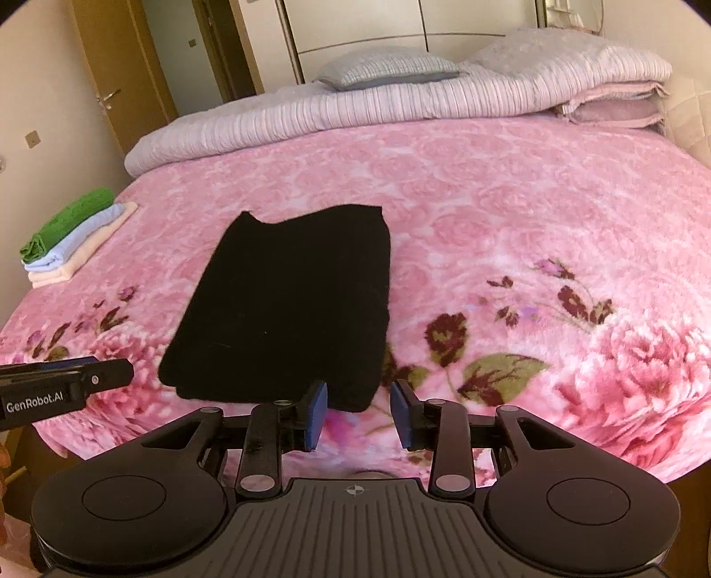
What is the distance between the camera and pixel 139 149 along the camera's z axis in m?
1.004

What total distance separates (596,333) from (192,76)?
12.690 feet

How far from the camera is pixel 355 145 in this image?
0.754 m

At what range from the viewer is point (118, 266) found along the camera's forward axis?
55.5 centimetres

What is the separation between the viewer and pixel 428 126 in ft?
2.565

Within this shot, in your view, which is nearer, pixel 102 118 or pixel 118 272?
pixel 118 272

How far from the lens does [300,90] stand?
1027 mm

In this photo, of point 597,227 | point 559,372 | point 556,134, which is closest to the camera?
point 559,372

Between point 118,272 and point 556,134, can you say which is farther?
point 556,134

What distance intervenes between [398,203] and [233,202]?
36.3 cm

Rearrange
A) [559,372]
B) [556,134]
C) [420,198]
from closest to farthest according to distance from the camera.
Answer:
[559,372], [420,198], [556,134]

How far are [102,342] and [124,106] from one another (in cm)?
210.5

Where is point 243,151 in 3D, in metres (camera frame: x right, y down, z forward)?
(-0.350, -0.492, 0.914)

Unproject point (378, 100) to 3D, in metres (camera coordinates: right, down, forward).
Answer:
(0.065, -0.584, 0.797)

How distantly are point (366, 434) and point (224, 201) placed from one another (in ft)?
2.013

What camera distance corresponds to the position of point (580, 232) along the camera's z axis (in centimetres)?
38.7

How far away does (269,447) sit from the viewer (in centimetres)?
7.1

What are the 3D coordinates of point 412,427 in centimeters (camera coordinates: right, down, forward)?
(1.7, 3.5, 9.4)

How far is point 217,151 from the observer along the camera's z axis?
0.945 meters

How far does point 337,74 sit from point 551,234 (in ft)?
2.781

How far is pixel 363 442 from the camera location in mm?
243

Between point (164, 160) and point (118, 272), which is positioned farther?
point (164, 160)

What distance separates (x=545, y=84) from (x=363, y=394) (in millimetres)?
971
